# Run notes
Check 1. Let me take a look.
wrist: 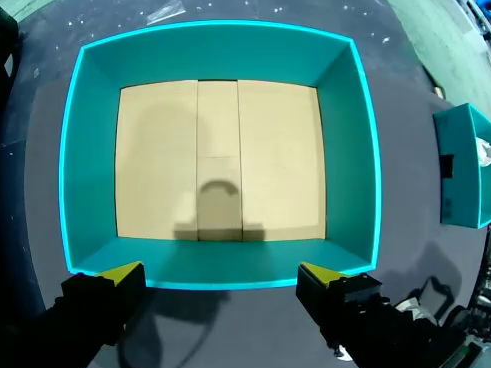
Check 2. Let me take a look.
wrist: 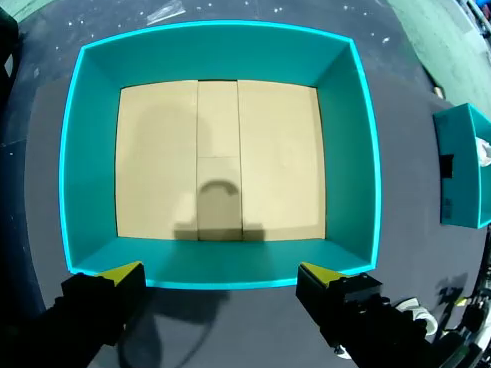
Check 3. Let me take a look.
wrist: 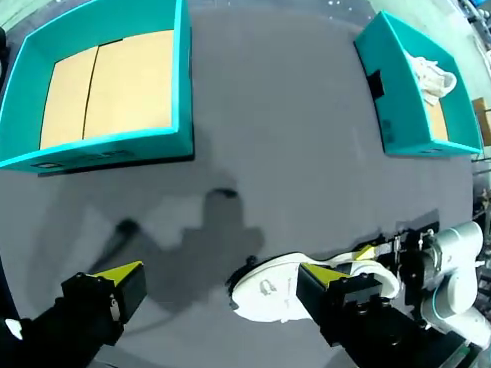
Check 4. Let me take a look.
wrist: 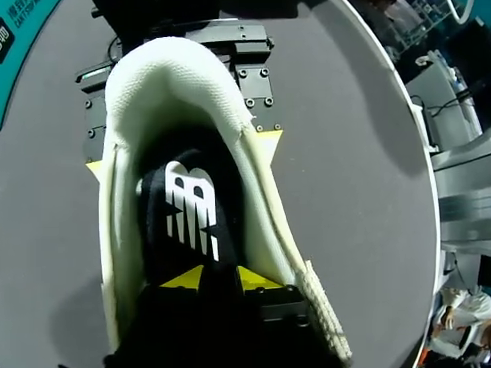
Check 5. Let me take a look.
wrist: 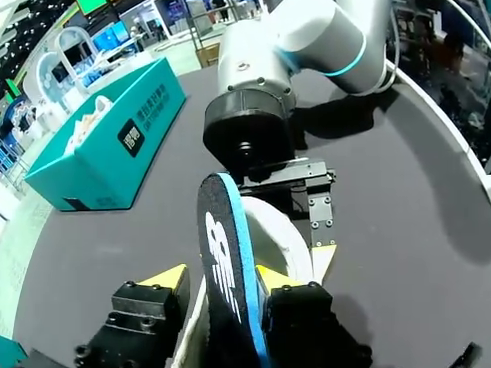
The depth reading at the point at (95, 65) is 326 cm.
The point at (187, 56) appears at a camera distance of 361 cm.
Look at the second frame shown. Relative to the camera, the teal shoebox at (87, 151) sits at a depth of 23 cm.
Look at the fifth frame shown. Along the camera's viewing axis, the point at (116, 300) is 7 cm out.
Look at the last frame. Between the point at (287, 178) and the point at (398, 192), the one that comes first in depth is the point at (287, 178).
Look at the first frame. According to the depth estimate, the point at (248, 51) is 25 cm from the camera.
